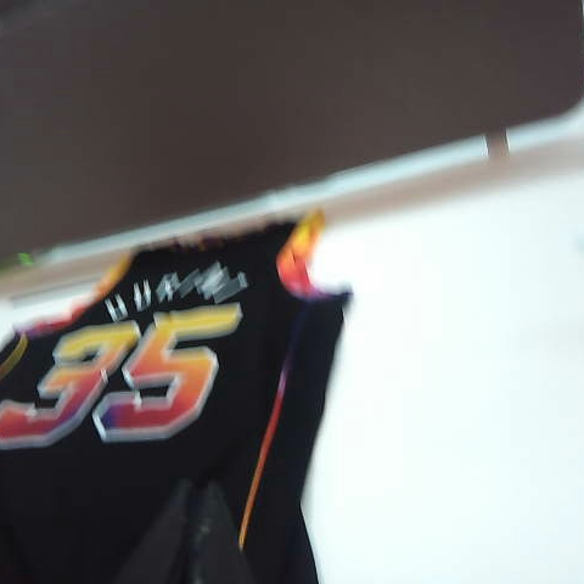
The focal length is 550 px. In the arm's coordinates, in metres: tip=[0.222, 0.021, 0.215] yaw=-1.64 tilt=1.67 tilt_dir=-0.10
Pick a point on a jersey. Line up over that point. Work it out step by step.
Jersey: at (139, 403)
Spot straight below the gripper: below the image
Offset right in the image ≈ -0.161 m
Offset up in the image ≈ 0.318 m
Image right, in the arm's axes = (cos(yaw), sin(yaw)) = (cos(-1.64), sin(-1.64)) = (-0.069, -0.998)
Image up, in the arm's axes = (-sin(yaw), cos(yaw)) = (0.998, -0.069)
Move = offset right × image right + offset up × image up = -0.161 × (-0.069, -0.998) + 0.318 × (0.998, -0.069) = (0.328, 0.139) m
Target = tip + move = (0.222, 0.021) + (0.328, 0.139) = (0.550, 0.160) m
Length of the move = √(0.328² + 0.139²) = 0.356 m
Lined up before the move (within 0.02 m)? 0.356 ≥ 0.02, so no
